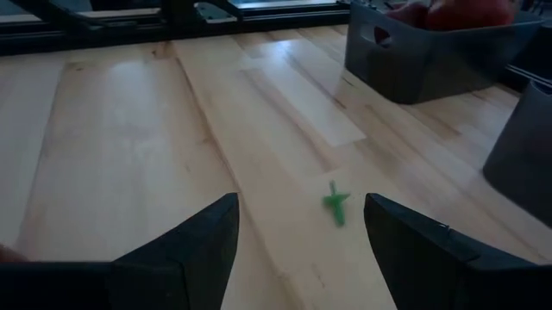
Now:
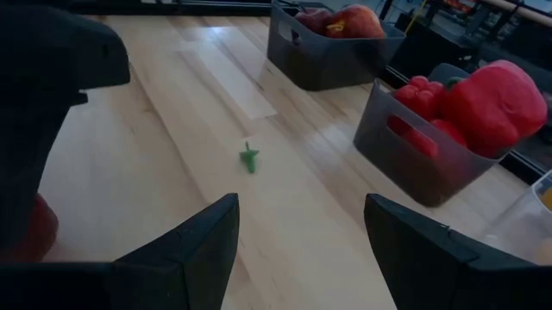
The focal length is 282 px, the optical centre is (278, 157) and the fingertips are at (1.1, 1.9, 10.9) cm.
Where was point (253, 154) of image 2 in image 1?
[342, 199]
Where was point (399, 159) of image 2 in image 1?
out of view
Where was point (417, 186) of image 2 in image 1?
out of view
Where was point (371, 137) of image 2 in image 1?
[517, 167]
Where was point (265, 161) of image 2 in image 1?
[357, 205]
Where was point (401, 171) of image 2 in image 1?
out of view
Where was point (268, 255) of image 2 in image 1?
out of view
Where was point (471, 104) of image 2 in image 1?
out of view
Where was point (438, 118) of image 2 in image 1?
out of view
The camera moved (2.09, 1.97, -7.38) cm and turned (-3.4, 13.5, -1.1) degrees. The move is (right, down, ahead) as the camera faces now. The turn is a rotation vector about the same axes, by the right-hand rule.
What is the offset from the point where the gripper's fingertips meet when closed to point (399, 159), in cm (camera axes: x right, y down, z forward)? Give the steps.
Same point in image 1: out of view, so can't triangulate
Depth by eye ~ 29.1 cm
Right of the camera = (x - centre x) * depth / focal length = (399 - 278) * 29.1 / 282 = 12.5 cm
Down from the camera = (y - centre y) * depth / focal length = (159 - 157) * 29.1 / 282 = 0.2 cm
From the fingertips = (right, down, depth) - fingertips = (12.5, 0.2, 29.1) - (1.1, 1.9, 10.9) = (11.4, -1.7, 18.2) cm
If I closed now, would that point be between the fingertips? no
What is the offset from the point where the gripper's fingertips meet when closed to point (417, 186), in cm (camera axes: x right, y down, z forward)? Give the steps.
Same point in image 1: out of view, so can't triangulate
Depth by eye ~ 28.6 cm
Right of the camera = (x - centre x) * depth / focal length = (417 - 278) * 28.6 / 282 = 14.1 cm
Down from the camera = (y - centre y) * depth / focal length = (186 - 157) * 28.6 / 282 = 2.9 cm
From the fingertips = (right, down, depth) - fingertips = (14.1, 2.9, 28.6) - (1.1, 1.9, 10.9) = (13.0, 1.0, 17.7) cm
If I closed now, would that point be between the fingertips? no
